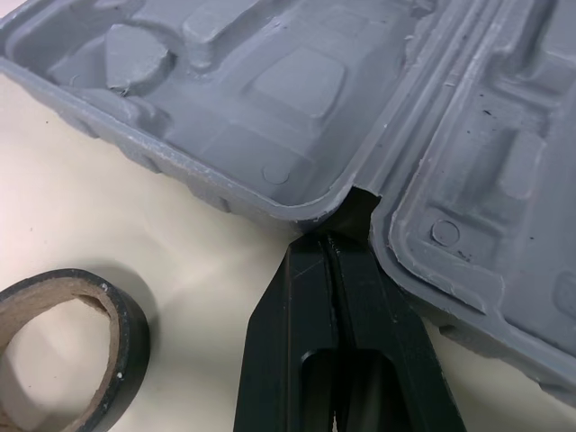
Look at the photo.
Give me the depth of the tape roll located at (130, 346).
1) 8.1 centimetres 2) 16.0 centimetres
=> 1
How far does the surface at (76, 154) lie from the point of view of this shot?
1) 21.1 centimetres 2) 10.5 centimetres
=> 2
From the camera, how far is the surface at (157, 151)?
1) 4.5 centimetres 2) 2.2 centimetres 3) 9.1 centimetres
=> 3
Let me know the depth of the surface at (545, 240).
1) 1.3 centimetres 2) 2.5 centimetres 3) 4.7 centimetres 4) 8.9 centimetres
=> 4
What is the depth value of the surface at (507, 260)?
1) 31.2 centimetres 2) 8.5 centimetres 3) 16.3 centimetres 4) 60.0 centimetres
=> 2
